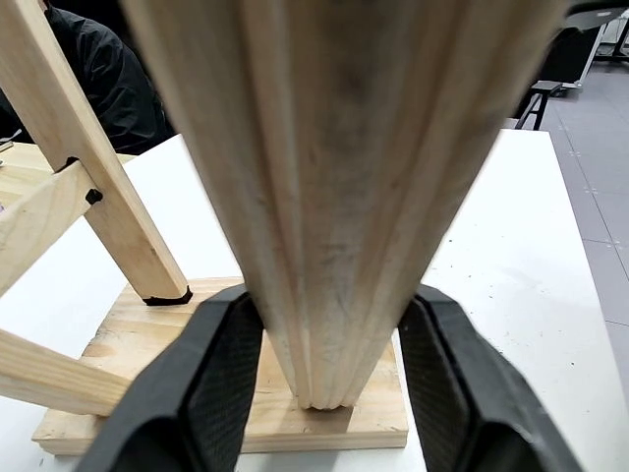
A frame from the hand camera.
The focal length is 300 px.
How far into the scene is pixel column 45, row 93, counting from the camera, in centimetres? Approx. 13.7 cm
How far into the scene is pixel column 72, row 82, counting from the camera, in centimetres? Approx. 14.1 cm
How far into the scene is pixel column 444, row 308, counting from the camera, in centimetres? Approx. 7.0 cm
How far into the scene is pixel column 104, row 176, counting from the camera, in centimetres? Approx. 16.5 cm
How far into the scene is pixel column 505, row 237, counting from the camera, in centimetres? Approx. 32.8 cm
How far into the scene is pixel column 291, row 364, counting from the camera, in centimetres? Approx. 10.5 cm
